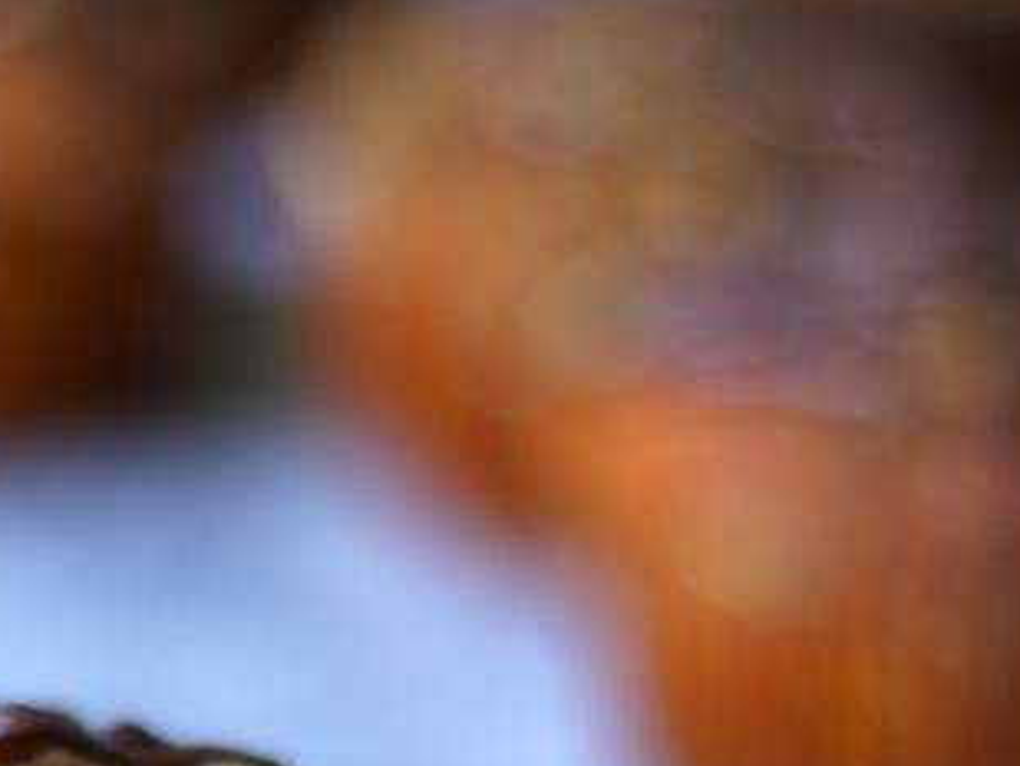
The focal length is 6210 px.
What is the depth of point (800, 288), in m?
0.611
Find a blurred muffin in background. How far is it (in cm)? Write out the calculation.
Position in the image: (562, 193)
Opposite edges: (298, 305), (922, 57)
Apparent size = sqrt((922 - 298)^2 + (305 - 57)^2) = 671 px
Physical size: about 7.4 cm
Depth = focal length * physical size / apparent size = 6210 * 7.4 / 671 = 68.5 cm
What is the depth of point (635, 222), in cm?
65.2
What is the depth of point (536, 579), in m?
0.695
